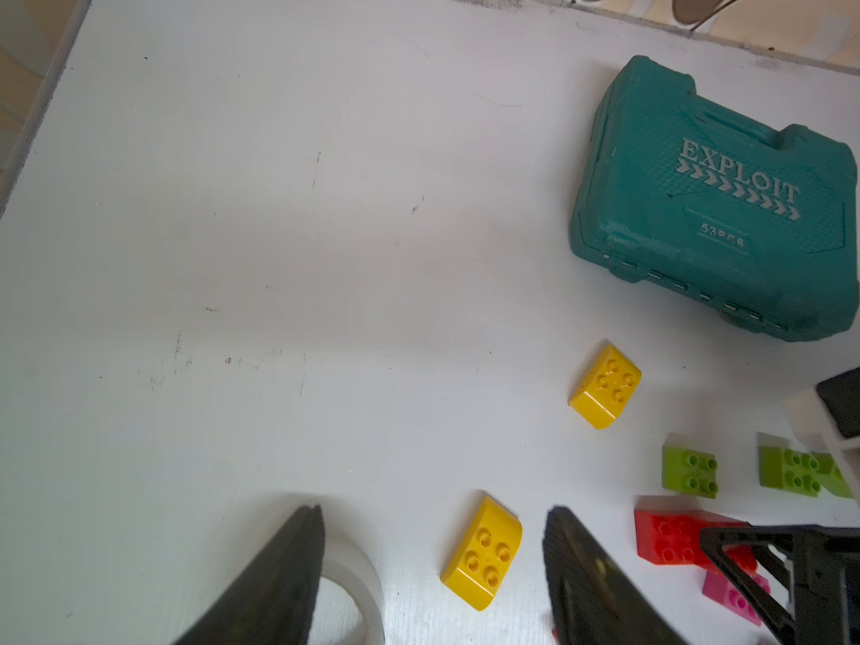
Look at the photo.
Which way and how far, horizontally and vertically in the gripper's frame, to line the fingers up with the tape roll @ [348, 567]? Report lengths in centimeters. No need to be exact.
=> 5 cm left and 13 cm down
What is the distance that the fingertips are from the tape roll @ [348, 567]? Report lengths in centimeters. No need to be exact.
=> 15 cm
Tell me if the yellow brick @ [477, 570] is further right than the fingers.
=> yes
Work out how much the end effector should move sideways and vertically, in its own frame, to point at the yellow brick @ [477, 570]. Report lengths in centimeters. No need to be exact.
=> 3 cm right and 16 cm down
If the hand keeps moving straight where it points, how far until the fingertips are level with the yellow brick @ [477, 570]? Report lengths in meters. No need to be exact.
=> 0.08 m
